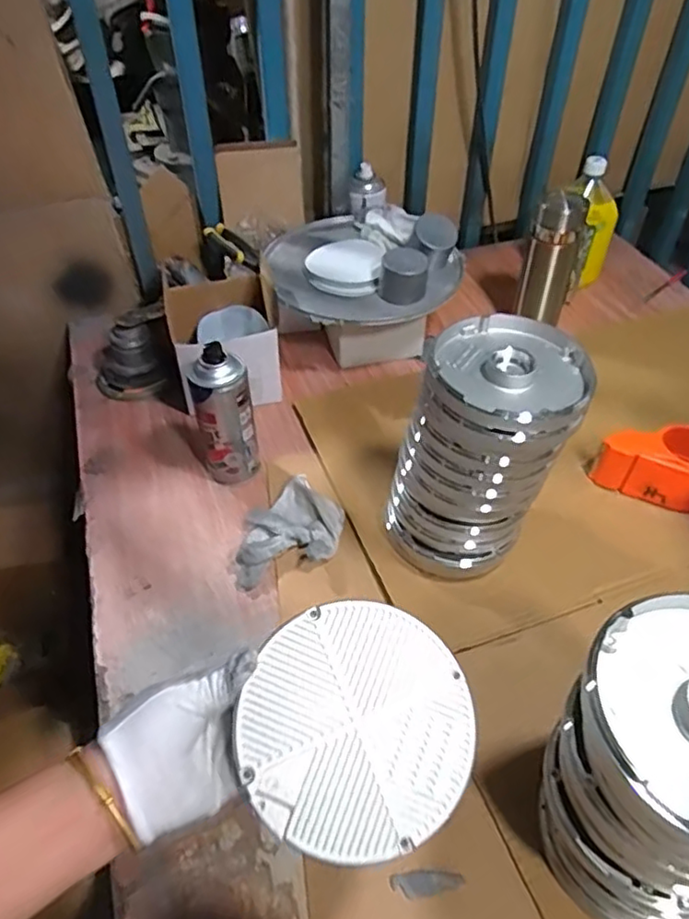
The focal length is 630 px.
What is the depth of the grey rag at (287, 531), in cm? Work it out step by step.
Opposite edges: (237, 587), (337, 504)
True size ≈ 14.2 cm
Apparent size = √((337 − 237)² + (587 − 504)²) = 130 px
Depth = focal length × true size ÷ apparent size = 630 × 14.2 ÷ 130 = 68.8 cm
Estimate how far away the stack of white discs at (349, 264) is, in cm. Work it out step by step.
Opposite edges: (304, 267), (381, 267)
True size ≈ 10.7 cm
Apparent size = 381 − 304 = 77 px
Depth = focal length × true size ÷ apparent size = 630 × 10.7 ÷ 77 = 87.5 cm
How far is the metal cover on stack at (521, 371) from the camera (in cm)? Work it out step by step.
Opposite edges: (427, 371), (595, 371)
True size ≈ 14.6 cm
Apparent size = 595 − 427 = 168 px
Depth = focal length × true size ÷ apparent size = 630 × 14.6 ÷ 168 = 54.8 cm
